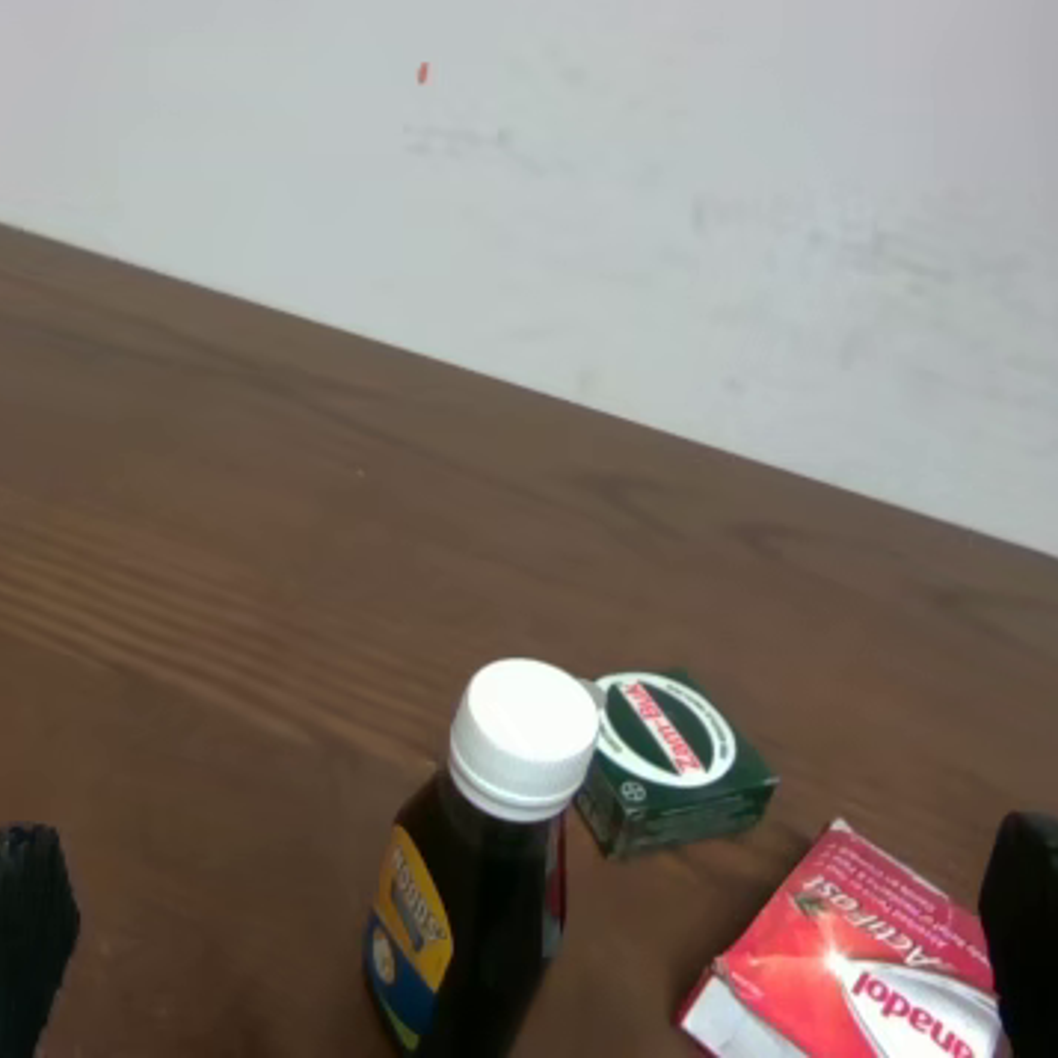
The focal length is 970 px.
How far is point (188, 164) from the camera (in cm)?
60.3
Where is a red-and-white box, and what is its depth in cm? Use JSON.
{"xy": [849, 979], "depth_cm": 25.5}
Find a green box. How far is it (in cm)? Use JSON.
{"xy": [680, 786], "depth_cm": 31.5}
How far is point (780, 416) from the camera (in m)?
0.593
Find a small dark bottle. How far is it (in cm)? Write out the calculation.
Location: (469, 896)
Edges: (391, 838), (564, 881)
Apparent size = √((564 - 391)² + (881 - 838)²) = 178 px
True size ≈ 4.1 cm
Depth = focal length · true size / apparent size = 970 · 4.1 / 178 = 22.3 cm
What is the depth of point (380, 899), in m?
0.239
